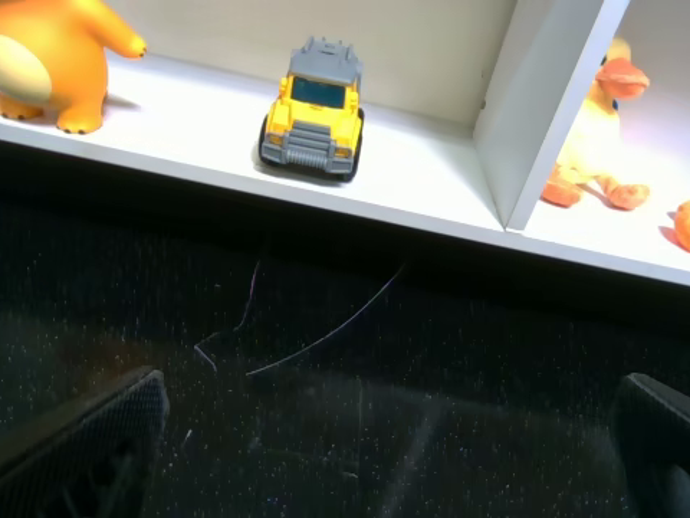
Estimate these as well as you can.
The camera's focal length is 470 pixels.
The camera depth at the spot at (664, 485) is 3.1 inches.
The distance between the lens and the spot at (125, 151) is 11.5 inches.
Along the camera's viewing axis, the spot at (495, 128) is 14.4 inches out.
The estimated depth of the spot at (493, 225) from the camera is 11.7 inches.
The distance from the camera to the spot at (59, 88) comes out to 10.7 inches.
